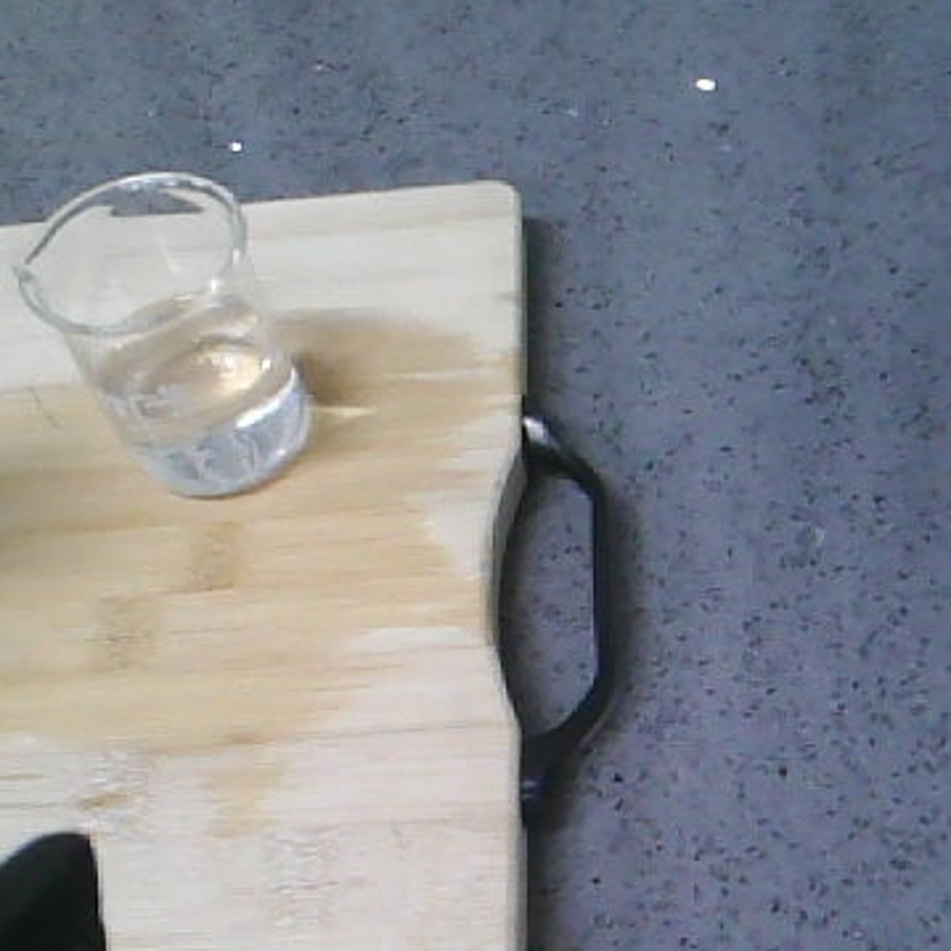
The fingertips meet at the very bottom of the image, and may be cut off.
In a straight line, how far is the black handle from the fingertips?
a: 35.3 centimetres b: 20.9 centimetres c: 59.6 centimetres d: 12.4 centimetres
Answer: b
